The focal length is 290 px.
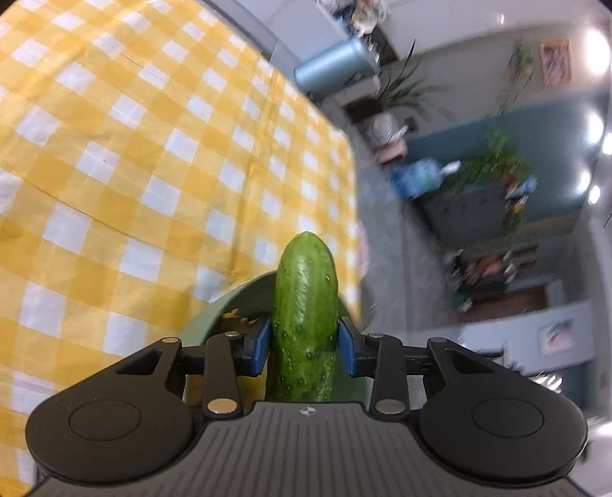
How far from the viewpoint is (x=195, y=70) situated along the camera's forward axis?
0.773ft

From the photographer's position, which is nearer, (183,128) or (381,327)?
(183,128)

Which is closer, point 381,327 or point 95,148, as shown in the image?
point 95,148

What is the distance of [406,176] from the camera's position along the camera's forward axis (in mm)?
2215

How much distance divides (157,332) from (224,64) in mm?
297

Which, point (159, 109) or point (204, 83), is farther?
point (204, 83)

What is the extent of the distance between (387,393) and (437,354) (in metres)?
0.03

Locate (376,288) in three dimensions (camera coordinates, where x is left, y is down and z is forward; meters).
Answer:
(-0.379, 0.185, 1.544)

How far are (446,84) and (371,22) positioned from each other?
0.77 metres

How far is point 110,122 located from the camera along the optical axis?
160 millimetres

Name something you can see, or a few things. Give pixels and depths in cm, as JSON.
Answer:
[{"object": "cucumber", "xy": [305, 317], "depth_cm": 12.1}]

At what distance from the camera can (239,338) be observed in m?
0.10

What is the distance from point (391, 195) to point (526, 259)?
360.0 cm

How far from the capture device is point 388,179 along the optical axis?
218.5cm

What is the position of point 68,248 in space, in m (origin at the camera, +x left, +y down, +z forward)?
(0.147, -0.004, 0.130)

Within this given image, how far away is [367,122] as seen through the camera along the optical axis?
181.1cm

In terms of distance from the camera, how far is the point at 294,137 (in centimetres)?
36.4

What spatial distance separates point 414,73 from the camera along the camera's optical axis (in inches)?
61.62
